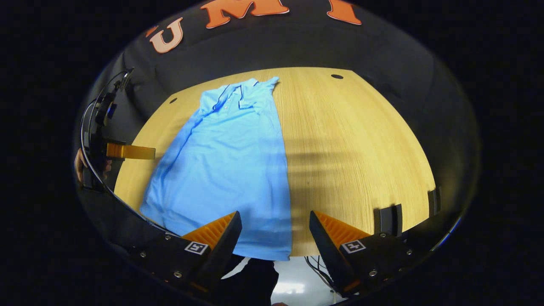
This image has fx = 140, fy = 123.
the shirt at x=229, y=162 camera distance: 24.2 centimetres
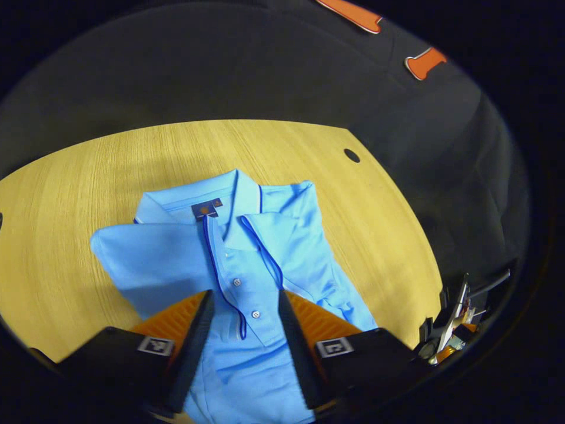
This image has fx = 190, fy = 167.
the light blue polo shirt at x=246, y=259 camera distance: 21.5 centimetres
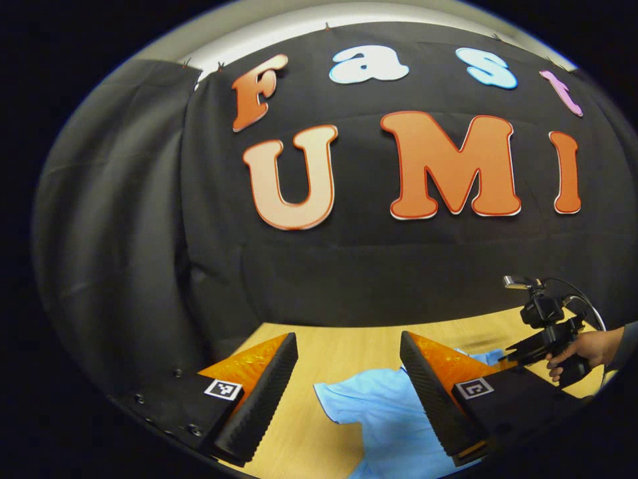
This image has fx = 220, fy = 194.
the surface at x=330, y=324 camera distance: 66.7 centimetres
